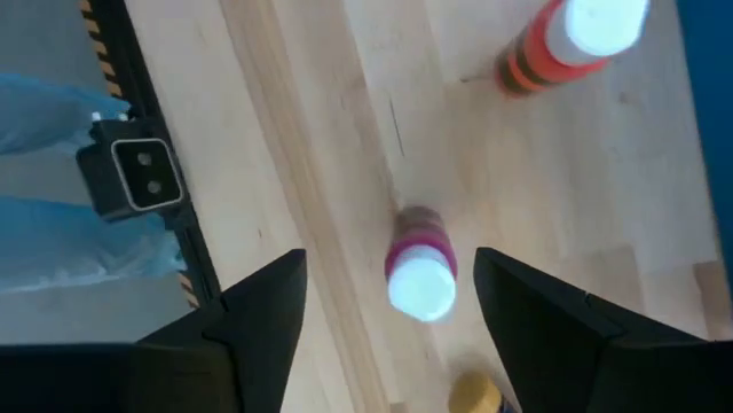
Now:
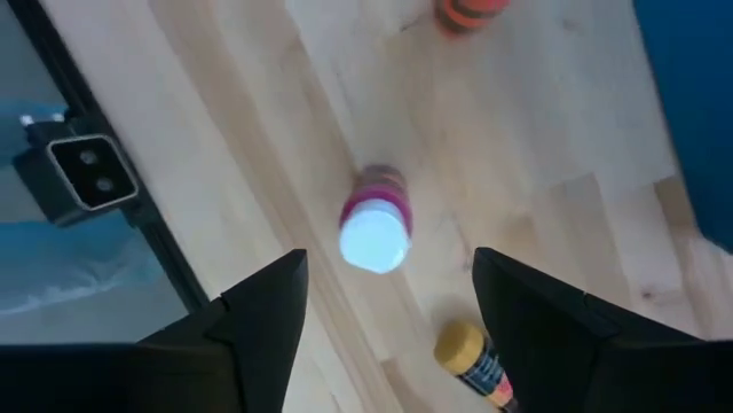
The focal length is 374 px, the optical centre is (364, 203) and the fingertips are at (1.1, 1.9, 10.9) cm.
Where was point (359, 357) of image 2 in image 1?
[369, 395]
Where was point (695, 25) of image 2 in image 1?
out of view
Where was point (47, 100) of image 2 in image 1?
[113, 99]
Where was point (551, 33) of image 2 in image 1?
[608, 107]
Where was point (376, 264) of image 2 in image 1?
[420, 310]
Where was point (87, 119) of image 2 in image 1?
[147, 121]
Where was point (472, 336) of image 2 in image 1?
[490, 392]
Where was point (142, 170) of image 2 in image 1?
[188, 176]
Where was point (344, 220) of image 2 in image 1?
[393, 261]
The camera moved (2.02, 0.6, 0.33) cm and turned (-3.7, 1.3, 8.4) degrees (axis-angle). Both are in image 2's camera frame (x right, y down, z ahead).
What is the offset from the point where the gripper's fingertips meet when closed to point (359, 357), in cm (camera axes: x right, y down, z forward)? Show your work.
Match in image 1: (369, 395)
Lens distortion: small
Without the rotation = (369, 395) rotated by (3.7, -1.3, -8.4) degrees = (386, 363)
Shift in x = 386 - 359 = 27 px
Pixels from centre = 386 - 364 = 22 px
Depth = (focal length * move right - pixels from centre * move ahead) / shift = (374 * 2.02 - 22 * 0.33) / 27 = (755.48 - 7.26) / 27 = 748.22 / 27 = 27.7 cm
Right of the camera = (x - centre x) * depth / focal length = (359 - 364) * 27.7 / 374 = -0.4 cm
Down from the camera = (y - centre y) * depth / focal length = (357 - 203) * 27.7 / 374 = 11.4 cm
From the fingertips = (right, down, depth) - fingertips = (-0.4, 11.4, 27.7) - (1.1, 1.9, 10.9) = (-1.5, 9.5, 16.8) cm
If I closed now, would that point be between the fingertips? no
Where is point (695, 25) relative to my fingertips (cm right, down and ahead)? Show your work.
Match in image 1: out of view, so can't triangulate
Estimated depth ~ 16.7 cm
Right of the camera ~ 15.0 cm
Down from the camera ~ -8.0 cm
From the fingertips = (right, down, depth) - fingertips = (15.0, -8.0, 16.7) - (1.1, 1.9, 10.9) = (13.9, -9.9, 5.8) cm
If I closed now, would that point be between the fingertips? no
